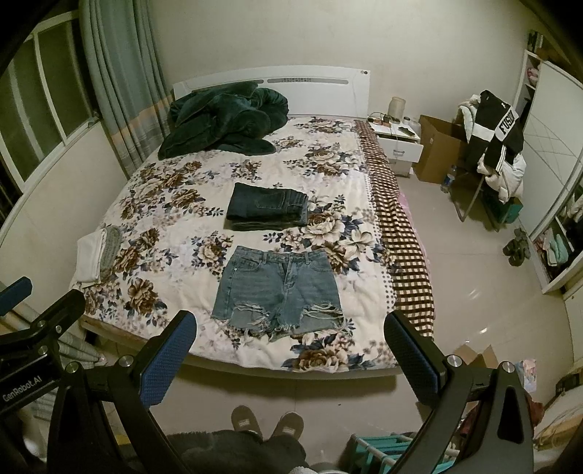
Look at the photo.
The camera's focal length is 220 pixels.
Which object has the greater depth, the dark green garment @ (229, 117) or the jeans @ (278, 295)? the dark green garment
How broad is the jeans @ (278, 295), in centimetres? 43.8cm
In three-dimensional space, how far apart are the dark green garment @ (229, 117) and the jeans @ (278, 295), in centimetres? 111.8cm
